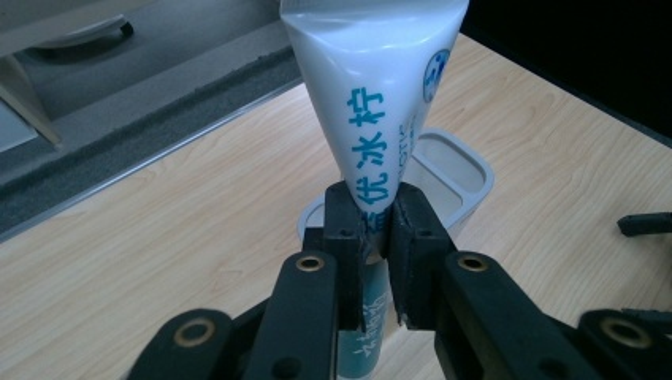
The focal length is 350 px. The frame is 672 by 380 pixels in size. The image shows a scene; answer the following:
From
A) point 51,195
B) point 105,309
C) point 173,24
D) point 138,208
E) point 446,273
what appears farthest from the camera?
point 173,24

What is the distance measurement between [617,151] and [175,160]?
536 mm

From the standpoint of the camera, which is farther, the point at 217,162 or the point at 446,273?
the point at 217,162

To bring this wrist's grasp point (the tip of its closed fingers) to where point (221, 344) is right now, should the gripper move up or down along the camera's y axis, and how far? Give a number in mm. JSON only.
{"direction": "down", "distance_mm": 17}

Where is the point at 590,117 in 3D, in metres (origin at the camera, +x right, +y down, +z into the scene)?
(0.332, -0.095, 0.445)

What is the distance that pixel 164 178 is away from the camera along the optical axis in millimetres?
401

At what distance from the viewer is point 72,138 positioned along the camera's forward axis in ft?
4.06

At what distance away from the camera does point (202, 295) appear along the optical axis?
1.067ft

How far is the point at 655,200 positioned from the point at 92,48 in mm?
1965

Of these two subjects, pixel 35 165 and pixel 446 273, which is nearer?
pixel 446 273

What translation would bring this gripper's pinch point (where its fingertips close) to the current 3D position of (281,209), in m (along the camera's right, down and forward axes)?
(-0.070, 0.014, 0.262)

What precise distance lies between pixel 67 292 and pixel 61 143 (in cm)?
118.7

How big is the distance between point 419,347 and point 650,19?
120.1cm

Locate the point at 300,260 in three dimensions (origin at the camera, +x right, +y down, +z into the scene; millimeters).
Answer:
(-8, 15, 74)

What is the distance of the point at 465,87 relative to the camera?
481 mm

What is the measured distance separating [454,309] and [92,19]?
1424mm

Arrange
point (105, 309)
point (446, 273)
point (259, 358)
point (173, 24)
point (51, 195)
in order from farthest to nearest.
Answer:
point (173, 24), point (51, 195), point (105, 309), point (446, 273), point (259, 358)

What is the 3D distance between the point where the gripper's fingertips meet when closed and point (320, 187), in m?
0.28

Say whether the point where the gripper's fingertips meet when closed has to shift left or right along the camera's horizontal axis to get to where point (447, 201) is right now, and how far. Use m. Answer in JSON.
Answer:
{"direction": "right", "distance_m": 0.075}

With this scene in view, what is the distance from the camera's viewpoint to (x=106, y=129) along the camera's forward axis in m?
1.26

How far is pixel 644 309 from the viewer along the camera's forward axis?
1.025 feet

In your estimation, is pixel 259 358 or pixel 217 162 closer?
pixel 259 358

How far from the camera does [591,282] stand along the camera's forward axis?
1.071 feet

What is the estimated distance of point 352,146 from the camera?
3.18 inches

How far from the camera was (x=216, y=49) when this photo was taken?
1.51 meters

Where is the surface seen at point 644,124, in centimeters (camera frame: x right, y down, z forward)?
(100.6, -21.6, 111.5)

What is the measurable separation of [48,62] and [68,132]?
18.97 inches
